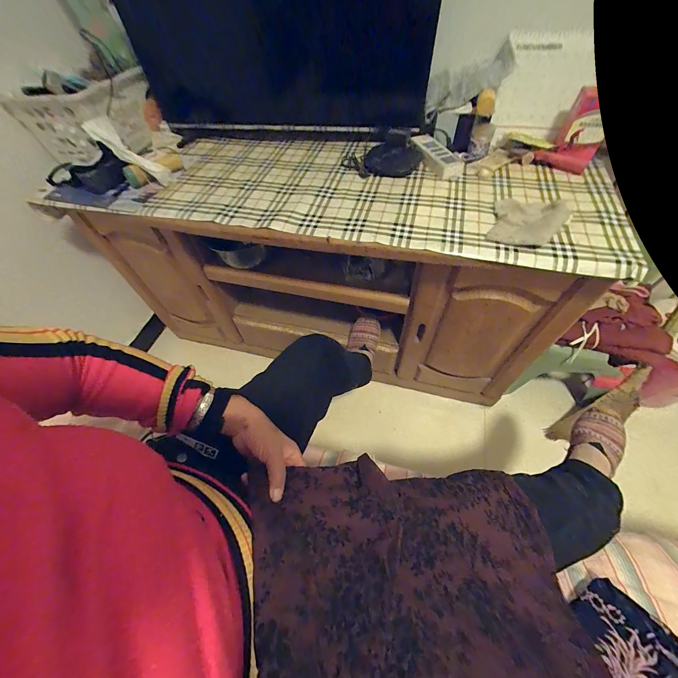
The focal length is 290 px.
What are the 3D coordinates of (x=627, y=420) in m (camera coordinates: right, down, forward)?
(1.040, 0.292, 1.045)

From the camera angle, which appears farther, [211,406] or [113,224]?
[113,224]

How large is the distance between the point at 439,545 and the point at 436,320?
1.791 ft

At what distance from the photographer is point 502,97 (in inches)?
27.73

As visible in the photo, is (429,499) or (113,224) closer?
(429,499)

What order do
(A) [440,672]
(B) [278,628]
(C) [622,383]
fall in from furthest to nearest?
(C) [622,383], (A) [440,672], (B) [278,628]

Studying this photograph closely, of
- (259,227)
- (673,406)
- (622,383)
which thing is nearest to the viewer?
(259,227)

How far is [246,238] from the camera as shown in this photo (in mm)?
635

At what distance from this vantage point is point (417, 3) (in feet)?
2.334

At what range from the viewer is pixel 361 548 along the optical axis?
0.338 meters

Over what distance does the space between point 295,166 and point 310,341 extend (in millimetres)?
528

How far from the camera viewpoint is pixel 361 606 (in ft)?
0.983

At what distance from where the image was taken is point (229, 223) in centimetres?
62.4

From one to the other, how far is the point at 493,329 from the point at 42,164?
51.62 inches

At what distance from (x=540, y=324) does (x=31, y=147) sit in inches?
54.76

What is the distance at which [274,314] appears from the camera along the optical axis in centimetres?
104.4

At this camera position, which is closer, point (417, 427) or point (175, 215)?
point (175, 215)

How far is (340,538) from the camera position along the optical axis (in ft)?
1.140

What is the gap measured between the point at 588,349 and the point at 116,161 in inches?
54.42

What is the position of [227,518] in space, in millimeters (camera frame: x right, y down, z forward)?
(-121, 195, 315)

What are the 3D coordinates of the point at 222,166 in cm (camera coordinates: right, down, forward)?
(-31.5, -46.5, 78.4)

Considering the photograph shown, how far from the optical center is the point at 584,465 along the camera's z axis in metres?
0.559

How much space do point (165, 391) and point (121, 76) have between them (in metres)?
0.940
